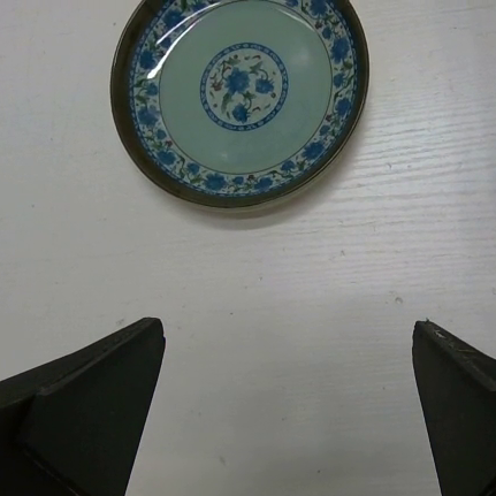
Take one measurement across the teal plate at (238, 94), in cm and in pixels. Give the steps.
True span ≈ 14.7 cm
Edge pixels: (112, 103), (363, 103)
Span in pixels = 363 − 112 = 251 px
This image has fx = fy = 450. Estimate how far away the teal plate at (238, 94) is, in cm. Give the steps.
Distance from the camera = focal length × true span / span in pixels = 450 × 14.7 / 251 = 26.4 cm
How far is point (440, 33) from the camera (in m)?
0.263
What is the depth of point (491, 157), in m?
0.257
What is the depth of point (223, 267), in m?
0.274
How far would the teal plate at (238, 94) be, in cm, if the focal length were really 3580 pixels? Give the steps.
Distance from the camera = focal length × true span / span in pixels = 3580 × 14.7 / 251 = 209.7 cm
